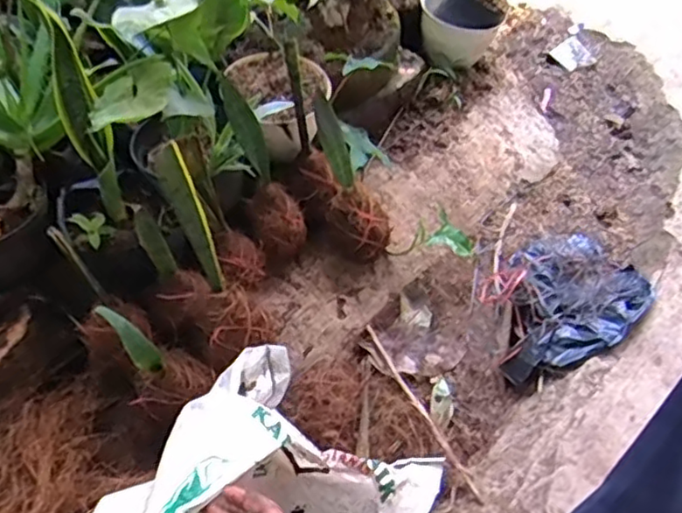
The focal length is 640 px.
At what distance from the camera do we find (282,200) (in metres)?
0.84

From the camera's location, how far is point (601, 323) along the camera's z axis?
82.3 centimetres

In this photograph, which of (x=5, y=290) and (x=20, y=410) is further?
(x=5, y=290)

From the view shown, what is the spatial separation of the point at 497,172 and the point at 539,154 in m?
0.10

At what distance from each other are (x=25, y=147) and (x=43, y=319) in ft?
0.70

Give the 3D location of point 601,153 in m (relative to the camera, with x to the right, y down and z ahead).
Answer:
(0.439, -0.174, 1.088)

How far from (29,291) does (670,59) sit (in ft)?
3.72

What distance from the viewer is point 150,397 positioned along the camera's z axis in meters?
0.69

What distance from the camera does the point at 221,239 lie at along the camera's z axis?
0.80 m

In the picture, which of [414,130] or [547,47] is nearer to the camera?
[414,130]

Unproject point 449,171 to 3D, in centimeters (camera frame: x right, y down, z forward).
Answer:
(17.1, -13.4, 101.1)

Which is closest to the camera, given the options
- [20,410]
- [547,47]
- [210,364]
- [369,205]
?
[20,410]

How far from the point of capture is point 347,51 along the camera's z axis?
96.8cm

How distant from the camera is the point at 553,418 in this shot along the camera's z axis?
0.77 m

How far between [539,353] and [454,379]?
0.375 ft

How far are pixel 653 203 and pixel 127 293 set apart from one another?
2.597 ft

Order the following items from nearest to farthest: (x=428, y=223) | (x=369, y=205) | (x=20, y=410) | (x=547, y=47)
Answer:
(x=20, y=410) → (x=369, y=205) → (x=428, y=223) → (x=547, y=47)

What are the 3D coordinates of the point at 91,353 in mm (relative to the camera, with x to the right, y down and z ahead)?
(-286, 111, 735)

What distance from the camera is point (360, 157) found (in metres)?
0.89

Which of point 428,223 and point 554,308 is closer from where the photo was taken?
point 554,308

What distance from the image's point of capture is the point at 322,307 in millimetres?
861

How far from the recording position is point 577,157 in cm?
107.5

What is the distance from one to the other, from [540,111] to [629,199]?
0.735 ft
